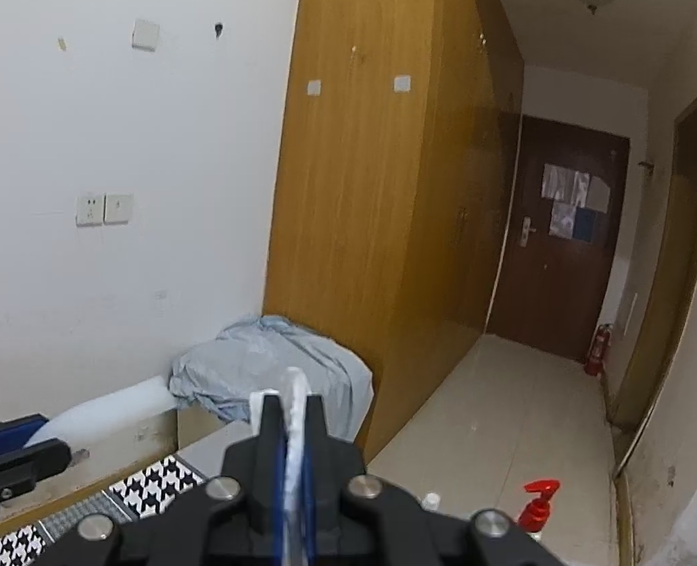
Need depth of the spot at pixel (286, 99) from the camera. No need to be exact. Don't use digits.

Five feet

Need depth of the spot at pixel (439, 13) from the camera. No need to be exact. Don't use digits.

Four feet

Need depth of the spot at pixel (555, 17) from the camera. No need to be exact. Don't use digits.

Seven feet

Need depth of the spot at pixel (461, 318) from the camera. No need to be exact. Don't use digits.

Nine feet

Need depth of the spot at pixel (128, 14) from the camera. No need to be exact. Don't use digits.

Three feet

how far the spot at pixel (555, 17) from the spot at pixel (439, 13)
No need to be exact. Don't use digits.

Five feet

